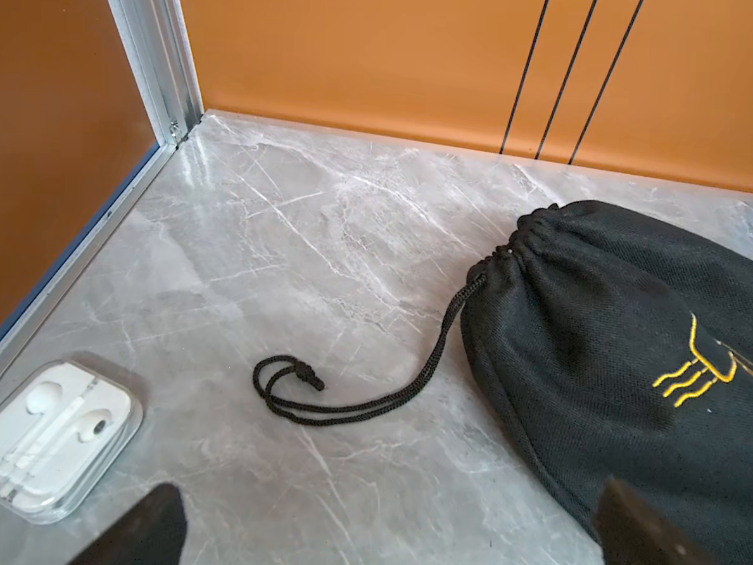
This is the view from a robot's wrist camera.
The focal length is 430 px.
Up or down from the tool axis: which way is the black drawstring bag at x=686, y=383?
down
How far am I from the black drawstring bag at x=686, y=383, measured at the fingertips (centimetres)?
14.6
